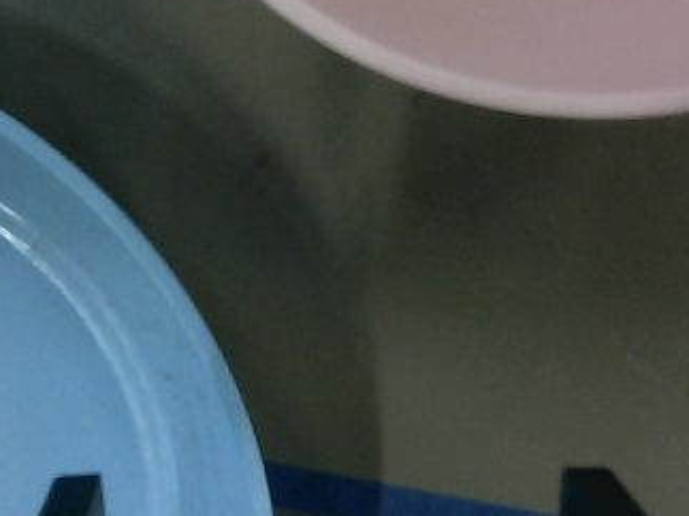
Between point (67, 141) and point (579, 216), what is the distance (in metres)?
0.098

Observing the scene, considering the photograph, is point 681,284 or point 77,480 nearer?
point 77,480

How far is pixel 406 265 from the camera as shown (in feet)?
0.629

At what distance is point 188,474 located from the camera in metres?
0.196

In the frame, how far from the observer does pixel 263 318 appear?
0.643 feet

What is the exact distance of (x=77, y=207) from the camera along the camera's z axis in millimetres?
170

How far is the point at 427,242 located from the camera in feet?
0.624

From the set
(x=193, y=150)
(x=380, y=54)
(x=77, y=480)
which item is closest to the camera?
(x=380, y=54)

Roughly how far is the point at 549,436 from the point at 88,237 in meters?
0.097

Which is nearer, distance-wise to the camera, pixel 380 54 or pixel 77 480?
pixel 380 54

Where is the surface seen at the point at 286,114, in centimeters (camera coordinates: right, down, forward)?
(-1.1, -2.7, 18.4)

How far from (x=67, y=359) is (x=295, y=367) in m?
0.045

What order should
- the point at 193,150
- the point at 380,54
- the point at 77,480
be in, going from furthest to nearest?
the point at 193,150, the point at 77,480, the point at 380,54

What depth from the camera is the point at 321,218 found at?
189 millimetres

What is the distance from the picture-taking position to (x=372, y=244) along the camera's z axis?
191 mm

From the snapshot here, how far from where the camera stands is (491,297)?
193 millimetres

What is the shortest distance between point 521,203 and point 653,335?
0.117 ft

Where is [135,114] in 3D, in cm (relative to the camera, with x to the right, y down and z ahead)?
(-4.0, -2.7, 18.5)

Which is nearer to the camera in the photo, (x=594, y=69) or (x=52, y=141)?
(x=594, y=69)

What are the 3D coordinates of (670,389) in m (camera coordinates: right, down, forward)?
(0.062, 0.025, 0.197)

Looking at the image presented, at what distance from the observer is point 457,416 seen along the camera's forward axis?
20.0cm

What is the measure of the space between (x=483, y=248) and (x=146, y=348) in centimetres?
6.7

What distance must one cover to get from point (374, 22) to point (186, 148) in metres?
0.068
